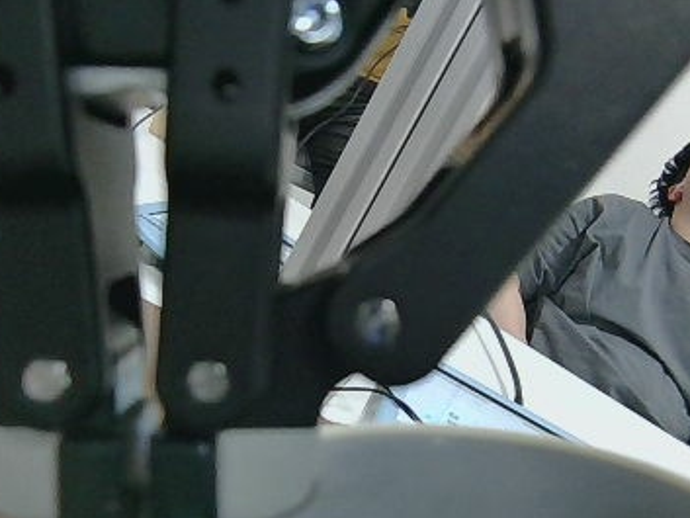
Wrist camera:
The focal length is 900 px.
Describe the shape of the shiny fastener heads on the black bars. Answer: Round
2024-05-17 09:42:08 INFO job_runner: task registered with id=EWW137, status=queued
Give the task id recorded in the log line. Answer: EWW137
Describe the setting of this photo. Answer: It looks like an indoor workspace with white tables and cables.
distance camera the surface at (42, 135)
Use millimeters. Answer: approx. 98 mm
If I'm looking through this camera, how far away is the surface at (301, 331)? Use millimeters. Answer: approx. 106 mm
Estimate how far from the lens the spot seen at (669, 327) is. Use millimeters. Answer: approx. 1571 mm
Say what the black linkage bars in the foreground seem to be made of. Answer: They seem to be made of black-coated metal or hard plastic.
